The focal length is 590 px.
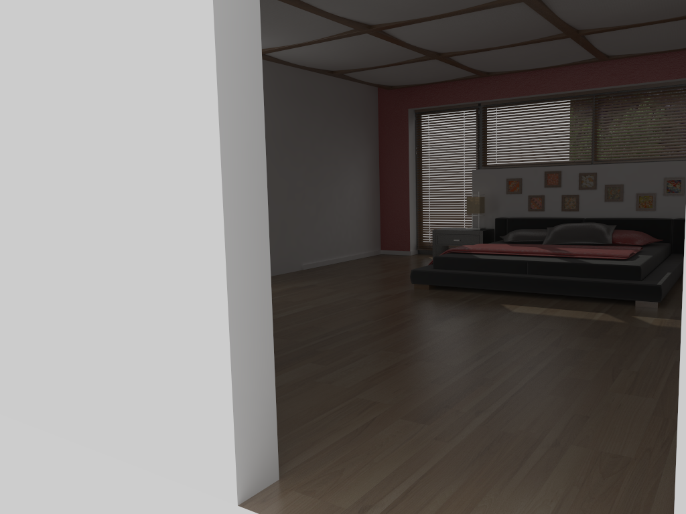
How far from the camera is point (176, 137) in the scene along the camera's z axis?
1854 millimetres

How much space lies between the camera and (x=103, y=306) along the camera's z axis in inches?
85.6

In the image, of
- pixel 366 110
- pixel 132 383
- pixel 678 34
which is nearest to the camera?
pixel 132 383

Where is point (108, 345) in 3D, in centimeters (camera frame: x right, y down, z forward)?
(-86, 32, 218)

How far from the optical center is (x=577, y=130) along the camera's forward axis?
24.2ft

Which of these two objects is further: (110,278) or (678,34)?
(678,34)

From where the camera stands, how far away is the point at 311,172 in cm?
749

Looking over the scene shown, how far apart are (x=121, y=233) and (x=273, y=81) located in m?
5.14

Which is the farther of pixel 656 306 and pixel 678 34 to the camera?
pixel 678 34

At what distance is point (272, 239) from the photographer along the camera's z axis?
693 cm

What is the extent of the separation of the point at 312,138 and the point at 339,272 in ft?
5.69

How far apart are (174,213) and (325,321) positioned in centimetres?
268

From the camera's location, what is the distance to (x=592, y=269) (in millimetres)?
4998

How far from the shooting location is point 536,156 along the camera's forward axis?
7.69 m

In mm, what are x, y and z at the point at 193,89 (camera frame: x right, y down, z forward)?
(-451, -505, 1789)

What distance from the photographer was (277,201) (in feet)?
22.9

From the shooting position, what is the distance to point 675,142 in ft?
22.4

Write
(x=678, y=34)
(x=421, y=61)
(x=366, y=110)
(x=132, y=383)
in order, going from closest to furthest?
(x=132, y=383) < (x=678, y=34) < (x=421, y=61) < (x=366, y=110)

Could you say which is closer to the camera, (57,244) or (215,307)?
(215,307)

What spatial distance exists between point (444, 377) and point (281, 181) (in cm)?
439

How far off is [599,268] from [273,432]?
3.83 m

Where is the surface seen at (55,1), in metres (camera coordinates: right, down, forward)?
(-1.04, -0.92, 2.14)

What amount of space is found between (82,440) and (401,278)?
4530mm
